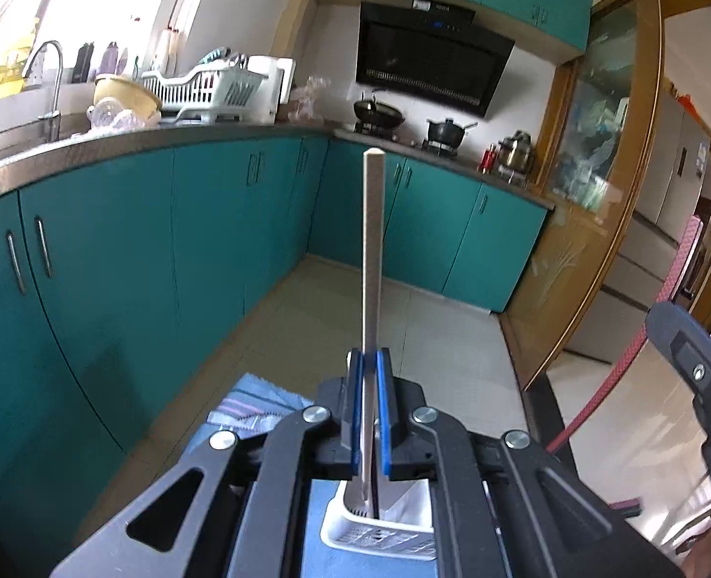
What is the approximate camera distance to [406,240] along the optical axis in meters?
1.642

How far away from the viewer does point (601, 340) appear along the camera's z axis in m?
1.450

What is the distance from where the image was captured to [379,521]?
0.148 meters

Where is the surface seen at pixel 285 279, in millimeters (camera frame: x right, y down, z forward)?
(-368, -52, 1550)

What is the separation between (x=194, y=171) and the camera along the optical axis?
1.976 ft

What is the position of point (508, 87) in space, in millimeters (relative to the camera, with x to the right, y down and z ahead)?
(1031, -1365, 1491)

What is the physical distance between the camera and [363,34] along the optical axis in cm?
130.9

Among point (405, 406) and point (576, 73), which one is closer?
point (405, 406)

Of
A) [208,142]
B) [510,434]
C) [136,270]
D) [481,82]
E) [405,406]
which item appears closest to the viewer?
[510,434]

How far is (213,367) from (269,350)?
23.6 cm

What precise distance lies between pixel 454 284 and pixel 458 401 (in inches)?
31.24

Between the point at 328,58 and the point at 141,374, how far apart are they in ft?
6.884

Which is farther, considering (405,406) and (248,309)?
(248,309)

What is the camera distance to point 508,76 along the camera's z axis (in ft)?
4.761

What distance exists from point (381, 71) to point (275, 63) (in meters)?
1.016

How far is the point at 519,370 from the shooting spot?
4.239ft

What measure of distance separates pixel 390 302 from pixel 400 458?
5.058 feet

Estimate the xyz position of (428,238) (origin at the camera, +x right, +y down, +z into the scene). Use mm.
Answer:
(405, -282, 1608)

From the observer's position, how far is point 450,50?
125.9 cm

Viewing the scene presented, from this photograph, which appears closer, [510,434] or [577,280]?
[510,434]

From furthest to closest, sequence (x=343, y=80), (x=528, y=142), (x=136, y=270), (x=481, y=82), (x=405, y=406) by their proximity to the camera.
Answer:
(x=343, y=80)
(x=528, y=142)
(x=481, y=82)
(x=136, y=270)
(x=405, y=406)

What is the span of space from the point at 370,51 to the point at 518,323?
1850 mm

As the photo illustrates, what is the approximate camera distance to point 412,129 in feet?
5.678
